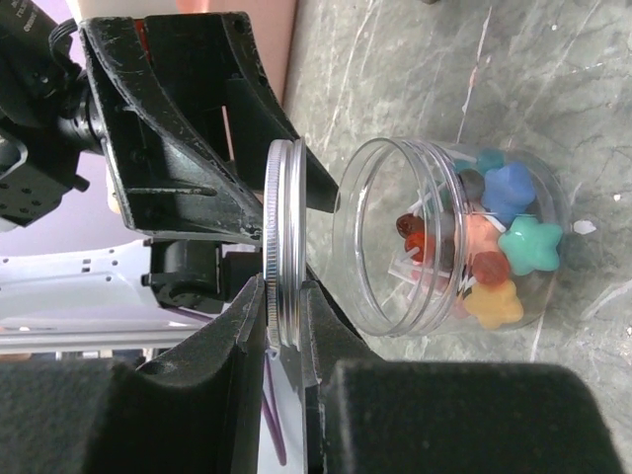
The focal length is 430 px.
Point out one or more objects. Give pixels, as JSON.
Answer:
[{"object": "clear jar", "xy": [458, 237]}]

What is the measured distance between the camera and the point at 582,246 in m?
0.158

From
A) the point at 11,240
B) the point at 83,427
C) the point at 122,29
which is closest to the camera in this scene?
the point at 83,427

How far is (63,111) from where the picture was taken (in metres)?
0.259

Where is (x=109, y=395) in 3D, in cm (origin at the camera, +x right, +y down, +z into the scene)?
(-1.7, 1.3, 3.3)

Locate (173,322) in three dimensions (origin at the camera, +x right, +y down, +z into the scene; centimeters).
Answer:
(-25.0, 14.9, 74.0)

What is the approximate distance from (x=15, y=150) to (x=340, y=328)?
0.921 ft

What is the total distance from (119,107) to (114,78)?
16mm

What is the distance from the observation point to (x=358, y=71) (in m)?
0.345

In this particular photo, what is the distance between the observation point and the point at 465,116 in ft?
0.728

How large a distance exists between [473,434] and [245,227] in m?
0.169

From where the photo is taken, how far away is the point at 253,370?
9.6cm

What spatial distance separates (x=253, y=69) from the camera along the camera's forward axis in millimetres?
236

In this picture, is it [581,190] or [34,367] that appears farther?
[581,190]

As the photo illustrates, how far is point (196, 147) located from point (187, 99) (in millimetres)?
57

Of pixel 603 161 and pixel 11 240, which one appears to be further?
pixel 11 240

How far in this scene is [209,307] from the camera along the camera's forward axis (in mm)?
471

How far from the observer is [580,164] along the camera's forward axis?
160mm
